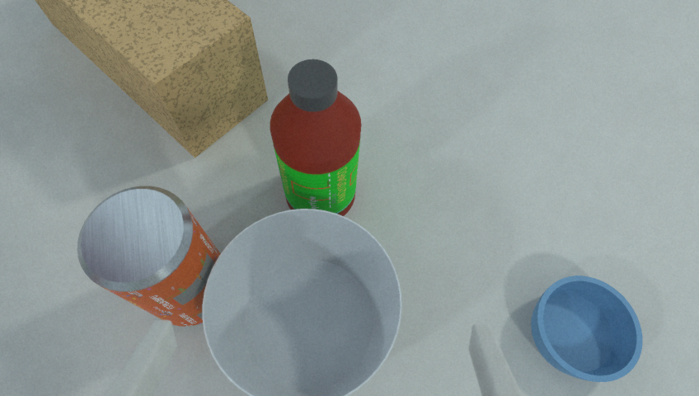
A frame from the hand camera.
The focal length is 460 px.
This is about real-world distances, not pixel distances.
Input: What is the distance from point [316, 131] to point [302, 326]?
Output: ~159 mm
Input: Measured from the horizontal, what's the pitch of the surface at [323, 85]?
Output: ~0°
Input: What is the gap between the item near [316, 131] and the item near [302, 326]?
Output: ~21 mm
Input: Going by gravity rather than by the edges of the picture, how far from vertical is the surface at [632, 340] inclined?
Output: ~9°
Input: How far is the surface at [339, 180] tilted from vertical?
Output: ~0°
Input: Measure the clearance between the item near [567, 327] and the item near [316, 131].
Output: ~169 mm
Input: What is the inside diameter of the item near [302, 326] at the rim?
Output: ~125 mm
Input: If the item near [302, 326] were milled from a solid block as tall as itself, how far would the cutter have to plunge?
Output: ~75 mm
